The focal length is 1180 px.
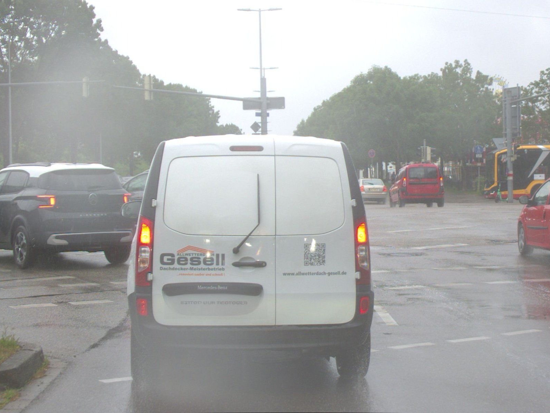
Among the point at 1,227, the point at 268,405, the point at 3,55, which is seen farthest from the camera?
the point at 3,55

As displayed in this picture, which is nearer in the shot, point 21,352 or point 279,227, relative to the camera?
point 279,227

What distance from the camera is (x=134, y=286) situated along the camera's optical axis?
7.85 meters

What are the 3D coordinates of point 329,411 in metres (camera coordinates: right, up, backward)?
(0.36, -1.34, -7.79)

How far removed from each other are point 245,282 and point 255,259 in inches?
6.5

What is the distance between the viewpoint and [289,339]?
306 inches

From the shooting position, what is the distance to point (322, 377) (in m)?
7.93

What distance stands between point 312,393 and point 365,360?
1.38ft

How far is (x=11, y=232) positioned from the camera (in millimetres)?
8343

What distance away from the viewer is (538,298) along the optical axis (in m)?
14.1

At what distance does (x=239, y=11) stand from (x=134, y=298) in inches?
79.6

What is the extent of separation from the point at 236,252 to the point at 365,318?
0.97 metres

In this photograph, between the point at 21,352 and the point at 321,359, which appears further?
the point at 21,352

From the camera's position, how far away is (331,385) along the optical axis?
7853mm

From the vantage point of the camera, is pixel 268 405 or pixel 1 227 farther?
pixel 1 227

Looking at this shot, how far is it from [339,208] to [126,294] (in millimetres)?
1524

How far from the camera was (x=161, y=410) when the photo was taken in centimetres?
767

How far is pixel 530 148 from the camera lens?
6604 centimetres

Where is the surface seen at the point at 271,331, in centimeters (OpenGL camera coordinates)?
(-2, -82, -781)

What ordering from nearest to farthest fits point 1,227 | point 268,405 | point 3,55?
point 268,405 < point 1,227 < point 3,55

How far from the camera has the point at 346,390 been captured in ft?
25.9

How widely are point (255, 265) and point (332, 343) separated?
0.73 metres

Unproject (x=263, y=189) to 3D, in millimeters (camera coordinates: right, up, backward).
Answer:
(-78, 115, -7829)
